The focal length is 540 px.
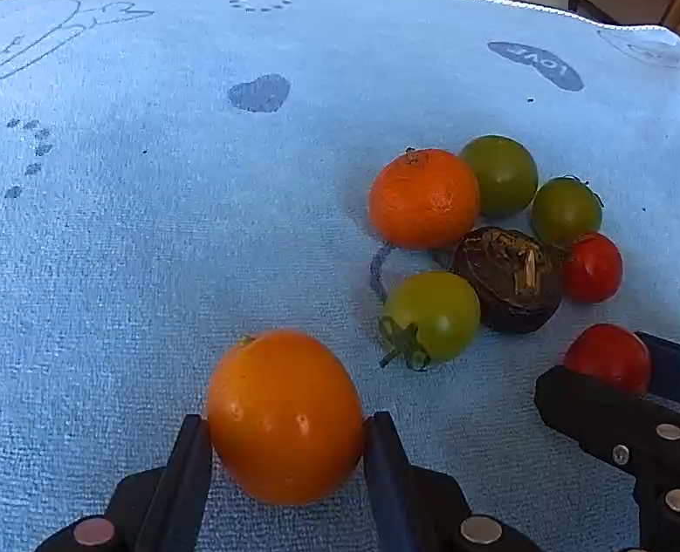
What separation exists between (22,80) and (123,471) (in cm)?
22.8

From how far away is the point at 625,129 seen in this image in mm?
303

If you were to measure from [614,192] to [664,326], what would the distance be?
0.087 m

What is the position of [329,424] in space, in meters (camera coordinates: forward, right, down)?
(0.112, -0.002, 0.032)

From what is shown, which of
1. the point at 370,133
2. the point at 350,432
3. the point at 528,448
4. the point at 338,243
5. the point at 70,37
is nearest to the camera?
the point at 350,432

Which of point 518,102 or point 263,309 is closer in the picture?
point 263,309

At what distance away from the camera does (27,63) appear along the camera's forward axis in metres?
0.254

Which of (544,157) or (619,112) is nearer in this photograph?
(544,157)

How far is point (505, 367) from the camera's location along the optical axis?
168 millimetres

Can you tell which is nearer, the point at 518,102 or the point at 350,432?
the point at 350,432

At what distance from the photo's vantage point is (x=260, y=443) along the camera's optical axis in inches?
4.25

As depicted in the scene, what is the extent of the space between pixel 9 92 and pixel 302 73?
0.525 ft

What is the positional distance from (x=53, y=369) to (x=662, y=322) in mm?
225

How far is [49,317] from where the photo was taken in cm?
14.9

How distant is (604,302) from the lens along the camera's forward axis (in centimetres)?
19.6

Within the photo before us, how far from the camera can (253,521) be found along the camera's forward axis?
0.123 meters

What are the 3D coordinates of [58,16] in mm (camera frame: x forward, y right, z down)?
(306, -191, -185)

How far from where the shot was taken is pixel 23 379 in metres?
0.134

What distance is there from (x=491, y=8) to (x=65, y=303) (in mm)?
452

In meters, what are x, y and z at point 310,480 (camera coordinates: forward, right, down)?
(0.111, -0.006, 0.045)

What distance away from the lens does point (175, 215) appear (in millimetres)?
190

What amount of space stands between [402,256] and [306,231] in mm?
36

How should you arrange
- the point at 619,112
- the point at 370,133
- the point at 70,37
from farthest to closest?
the point at 619,112 > the point at 70,37 > the point at 370,133
